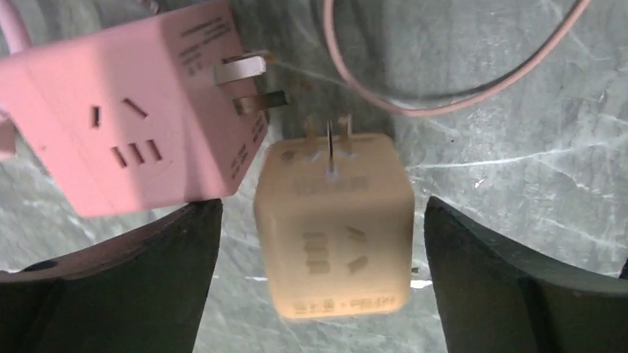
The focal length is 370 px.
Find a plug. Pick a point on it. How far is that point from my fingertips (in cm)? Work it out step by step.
Where the fingertips would meet: at (323, 201), depth ≈ 14.9 cm
Plug: at (333, 199), depth ≈ 11.8 cm
Forward = object depth − fingertip depth = 11.8 − 14.9 = -3.1 cm
Right of the fingertips ≈ 0.4 cm
Down from the fingertips ≈ -0.4 cm
Distance = √(forward² + right² + down²) = √((-3.1)² + 0.4² + (-0.4)²) = 3.2 cm
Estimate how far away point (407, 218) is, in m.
0.120
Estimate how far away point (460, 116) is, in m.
0.168
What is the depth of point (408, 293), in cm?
13.5
